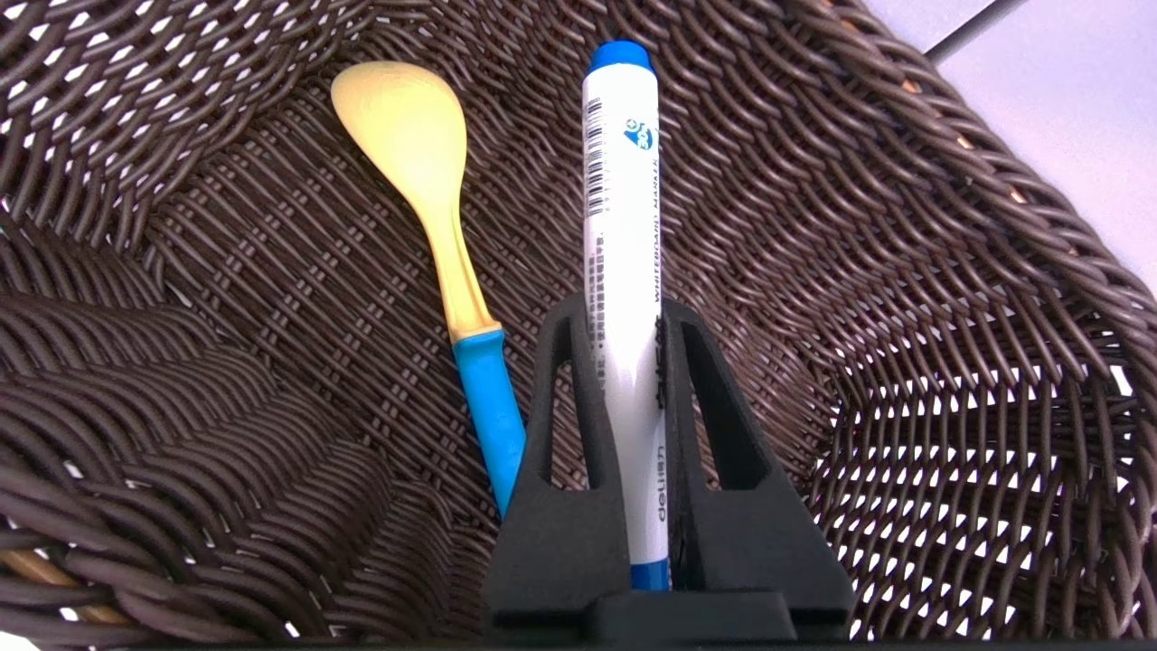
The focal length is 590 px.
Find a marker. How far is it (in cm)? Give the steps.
Pixel: (624, 298)
Opposite edges: (586, 317), (661, 315)
Size in the image = √((661 − 586)² + (317 − 315)²) = 75 px
True size ≈ 2.2 cm
Depth = focal length × true size / size in the image = 590 × 2.2 / 75 = 17.3 cm
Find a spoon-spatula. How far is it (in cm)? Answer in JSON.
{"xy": [434, 217], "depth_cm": 18.5}
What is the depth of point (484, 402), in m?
0.18
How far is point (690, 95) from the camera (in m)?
0.18
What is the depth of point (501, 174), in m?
0.22
